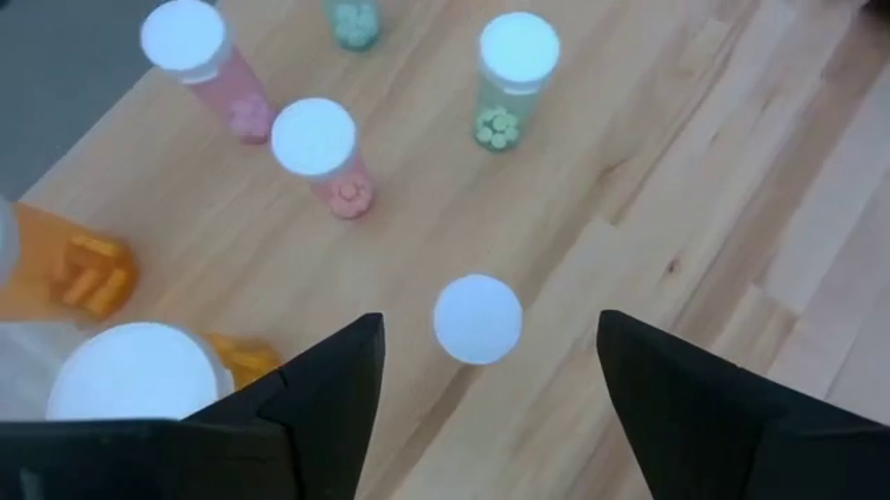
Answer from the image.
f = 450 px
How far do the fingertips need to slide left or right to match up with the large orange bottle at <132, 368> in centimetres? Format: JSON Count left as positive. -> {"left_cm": 9.5}
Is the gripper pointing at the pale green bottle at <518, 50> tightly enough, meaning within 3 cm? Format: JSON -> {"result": false}
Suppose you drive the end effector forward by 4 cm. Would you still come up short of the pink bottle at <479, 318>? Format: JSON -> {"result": false}
